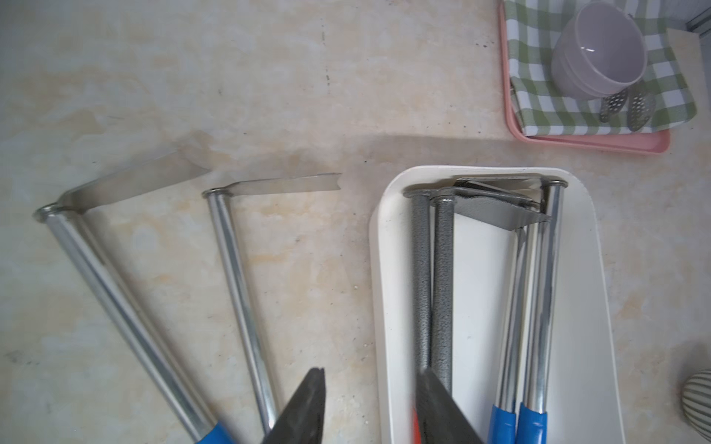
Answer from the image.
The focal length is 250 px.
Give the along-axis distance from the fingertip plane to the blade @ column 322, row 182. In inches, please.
8.9 inches

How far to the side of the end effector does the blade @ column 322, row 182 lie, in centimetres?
4.6 centimetres left

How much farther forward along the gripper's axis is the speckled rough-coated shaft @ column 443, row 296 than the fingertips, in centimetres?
13.4 centimetres

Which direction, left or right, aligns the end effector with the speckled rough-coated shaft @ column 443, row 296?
right

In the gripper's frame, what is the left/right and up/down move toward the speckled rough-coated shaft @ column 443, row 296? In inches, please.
3.2 inches right; 3.2 inches down

